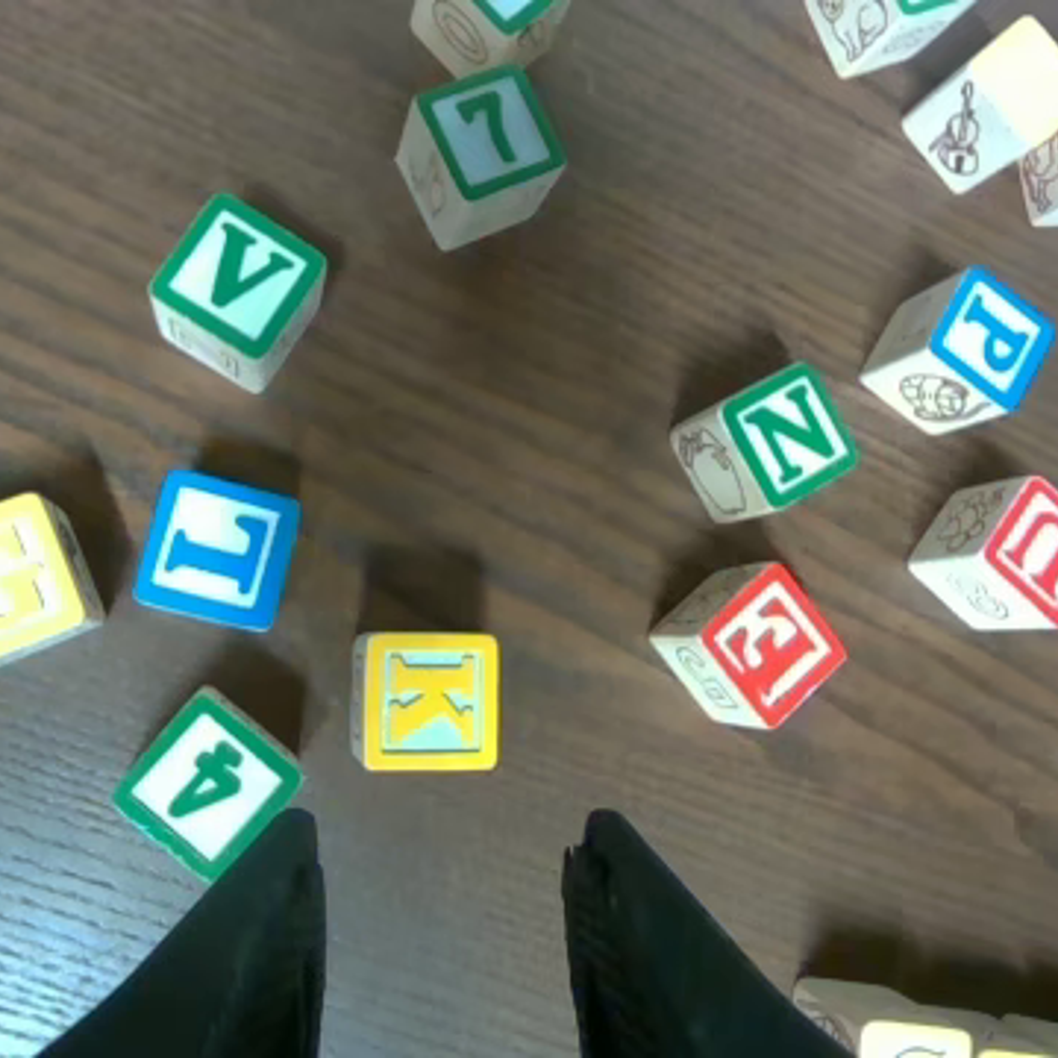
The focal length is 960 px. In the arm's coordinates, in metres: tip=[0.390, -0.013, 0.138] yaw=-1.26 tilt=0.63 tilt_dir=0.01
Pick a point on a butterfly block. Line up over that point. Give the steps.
Butterfly block: at (213, 780)
Spot straight below the gripper: (311, 749)
Error right in the image ~ -0.023 m
Error up in the image ~ -0.004 m
Image right, in the arm's axes = (cos(yaw), sin(yaw)) = (cos(-1.26), sin(-1.26)) = (0.306, -0.952)
Image up, in the arm's axes = (-sin(yaw), cos(yaw)) = (0.952, 0.306)
Move = error right * image right + error up * image up = -0.023 * (0.306, -0.952) + (-0.004) * (0.952, 0.306) = (-0.011, 0.021) m
Target = tip + move = (0.390, -0.013) + (-0.011, 0.021) = (0.379, 0.008) m
Distance to move = sqrt((-0.011)**2 + 0.021**2) = 0.024 m
Lined up before moving (within 0.02 m)? 0.024 >= 0.02, so no
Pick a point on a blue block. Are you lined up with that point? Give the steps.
Blue block: at (218, 545)
Spot straight below the gripper: (311, 749)
Error right in the image ~ -0.024 m
Error up in the image ~ 0.047 m
Image right, in the arm's axes = (cos(yaw), sin(yaw)) = (cos(-1.26), sin(-1.26)) = (0.306, -0.952)
Image up, in the arm's axes = (-sin(yaw), cos(yaw)) = (0.952, 0.306)
Move = error right * image right + error up * image up = -0.024 * (0.306, -0.952) + 0.047 * (0.952, 0.306) = (0.037, 0.037) m
Target = tip + move = (0.390, -0.013) + (0.037, 0.037) = (0.427, 0.024) m
Distance to move = sqrt(0.037**2 + 0.037**2) = 0.052 m
Lined up (within 0.02 m)? 0.052 >= 0.02, so no
